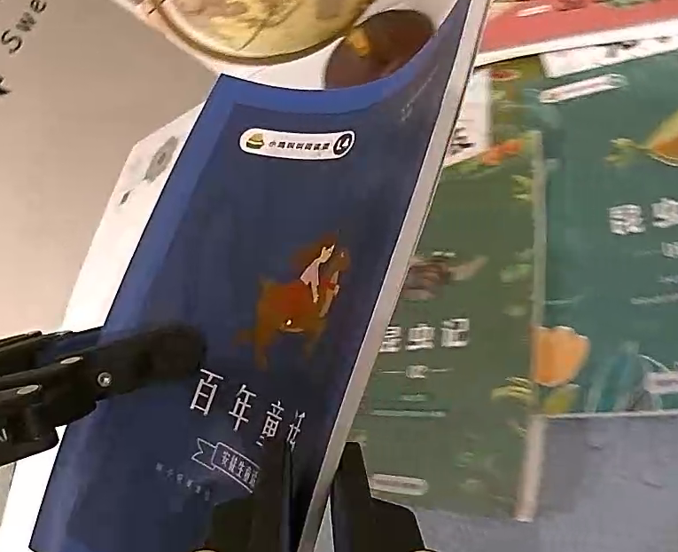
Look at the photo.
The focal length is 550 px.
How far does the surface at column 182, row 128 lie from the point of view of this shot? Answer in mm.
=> ~841 millimetres.
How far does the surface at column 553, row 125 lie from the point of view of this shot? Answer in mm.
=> ~324 millimetres.
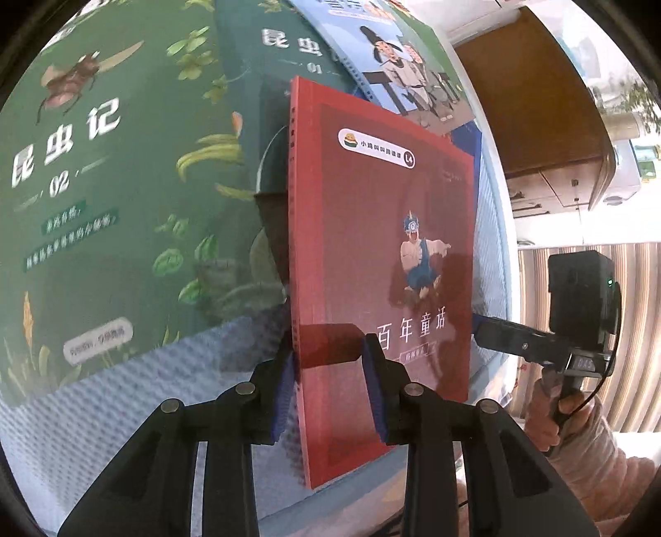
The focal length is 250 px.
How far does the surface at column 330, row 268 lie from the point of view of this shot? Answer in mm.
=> ~120 millimetres.
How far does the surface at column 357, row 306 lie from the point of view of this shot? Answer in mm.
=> ~130 millimetres.
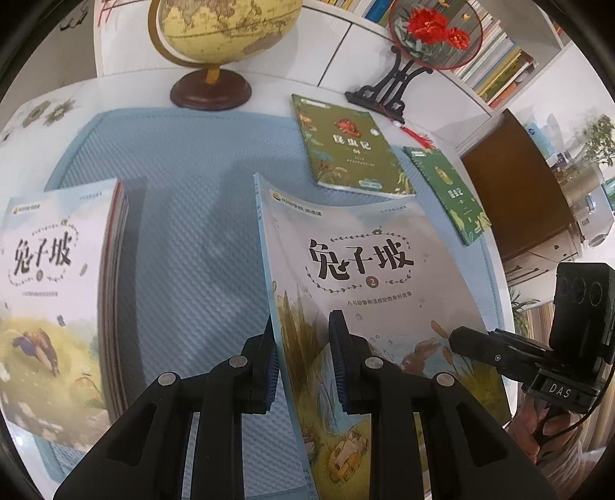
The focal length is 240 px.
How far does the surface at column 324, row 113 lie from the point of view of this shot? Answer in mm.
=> ~355 millimetres.
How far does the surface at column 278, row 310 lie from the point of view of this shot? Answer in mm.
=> ~107 millimetres.
